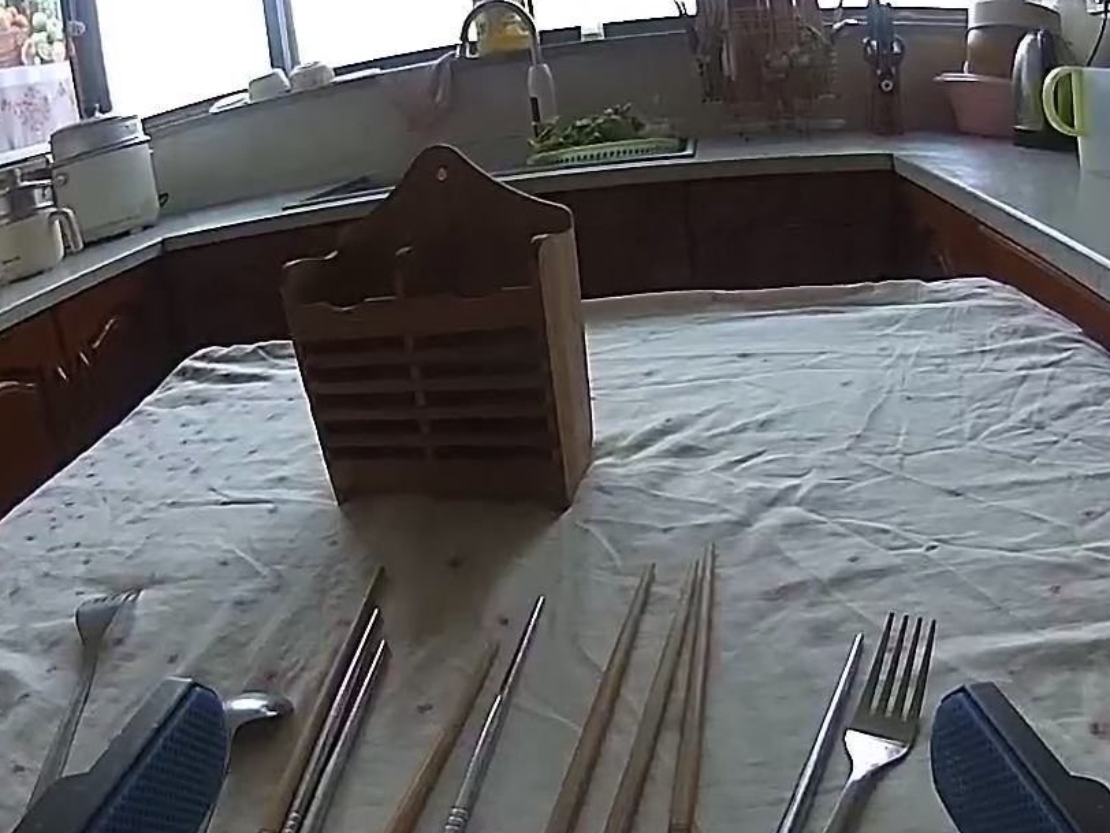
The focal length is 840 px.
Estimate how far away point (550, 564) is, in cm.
38.6
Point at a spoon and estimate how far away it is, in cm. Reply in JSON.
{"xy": [252, 709], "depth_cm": 30.2}
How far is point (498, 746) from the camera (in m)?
0.281
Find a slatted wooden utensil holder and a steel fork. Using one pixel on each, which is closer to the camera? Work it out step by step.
Slatted wooden utensil holder: pixel (434, 333), depth ≈ 41.5 cm
Steel fork: pixel (882, 733), depth ≈ 25.8 cm
Comparison: 25.8 < 41.5
Answer: steel fork
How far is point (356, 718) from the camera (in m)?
0.298
